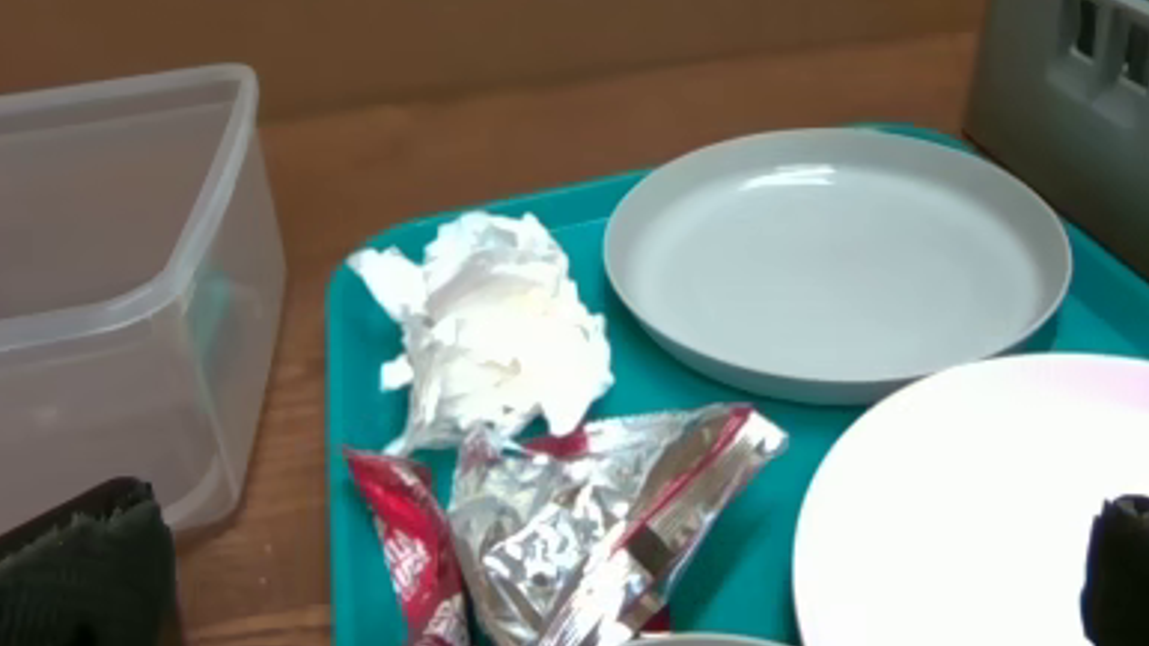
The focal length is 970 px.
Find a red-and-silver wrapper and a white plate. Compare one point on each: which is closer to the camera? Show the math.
Red-and-silver wrapper: at (584, 510), depth: about 27.5 cm
White plate: at (837, 260), depth: about 41.9 cm
Depths: 27.5 < 41.9
Closer to the camera: red-and-silver wrapper
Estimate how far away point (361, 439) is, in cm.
34.2
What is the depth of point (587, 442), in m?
0.317
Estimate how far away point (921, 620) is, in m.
0.262
